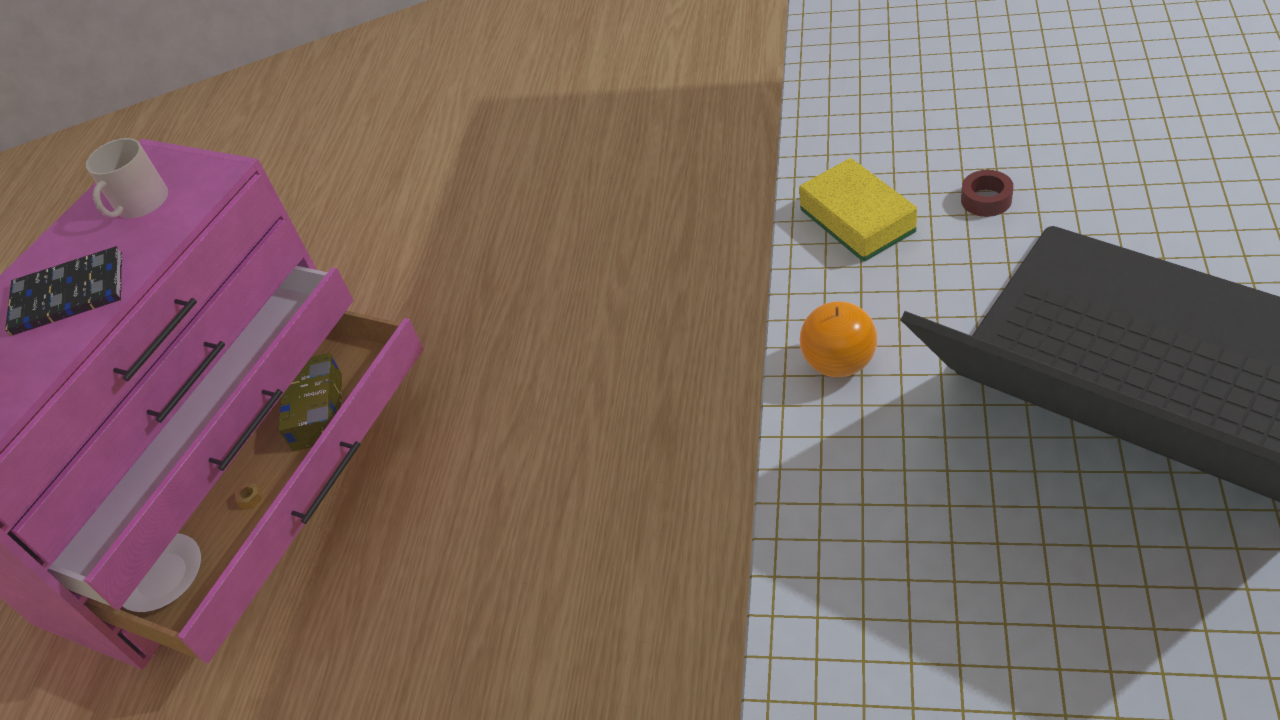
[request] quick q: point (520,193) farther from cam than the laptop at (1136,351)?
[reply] yes
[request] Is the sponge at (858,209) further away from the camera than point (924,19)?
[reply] no
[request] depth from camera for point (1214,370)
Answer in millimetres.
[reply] 941 millimetres
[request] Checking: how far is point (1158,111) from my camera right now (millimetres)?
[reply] 1182 millimetres
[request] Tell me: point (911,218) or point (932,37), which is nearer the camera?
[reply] point (911,218)
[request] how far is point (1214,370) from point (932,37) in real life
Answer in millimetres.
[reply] 569 millimetres
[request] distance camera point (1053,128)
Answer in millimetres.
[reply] 1191 millimetres
